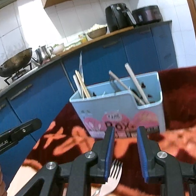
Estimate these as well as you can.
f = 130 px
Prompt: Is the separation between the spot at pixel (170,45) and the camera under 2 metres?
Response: yes

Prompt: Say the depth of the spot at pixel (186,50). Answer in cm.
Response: It's 114 centimetres away.

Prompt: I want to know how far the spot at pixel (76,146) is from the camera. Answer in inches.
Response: The spot at pixel (76,146) sits about 12 inches away.

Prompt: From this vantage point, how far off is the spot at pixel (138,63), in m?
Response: Looks like 1.01 metres.

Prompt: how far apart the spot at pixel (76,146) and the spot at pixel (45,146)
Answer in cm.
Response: ~12 centimetres

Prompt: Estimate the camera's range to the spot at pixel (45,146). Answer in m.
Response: I'd estimate 0.36 metres.

